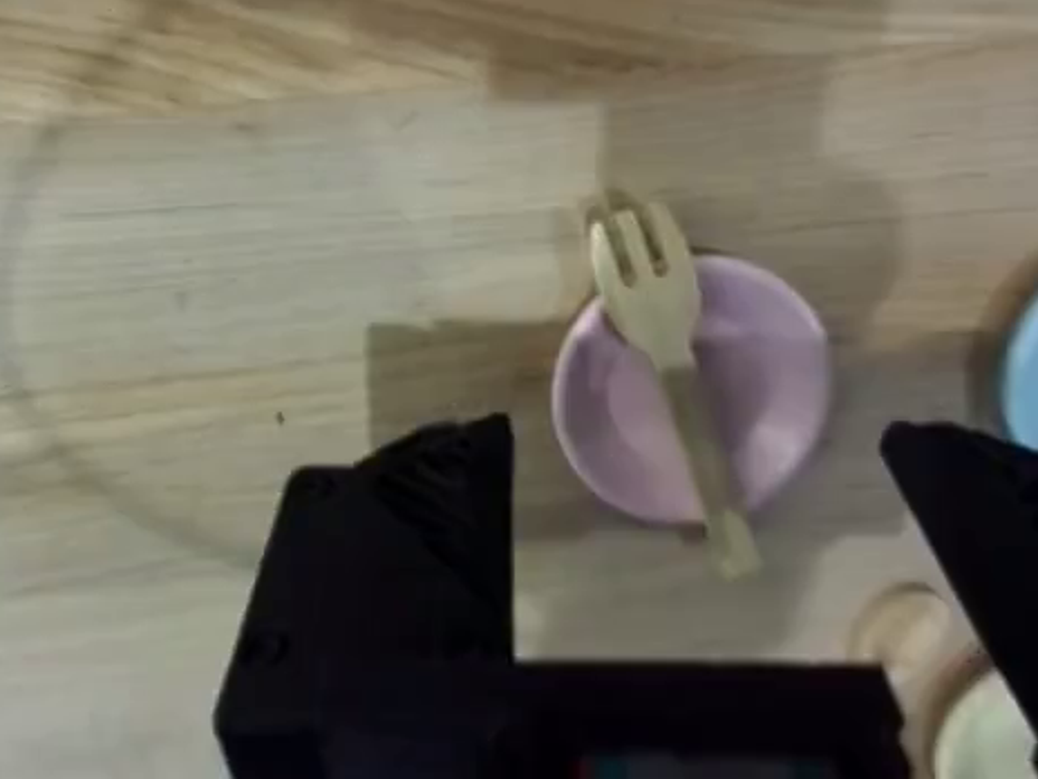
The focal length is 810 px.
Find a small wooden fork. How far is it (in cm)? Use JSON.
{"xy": [645, 274], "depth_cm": 21.6}
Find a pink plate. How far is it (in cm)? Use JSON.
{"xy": [759, 341], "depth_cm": 22.9}
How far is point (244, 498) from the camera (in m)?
0.25
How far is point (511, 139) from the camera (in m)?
0.22
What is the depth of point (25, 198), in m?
0.22
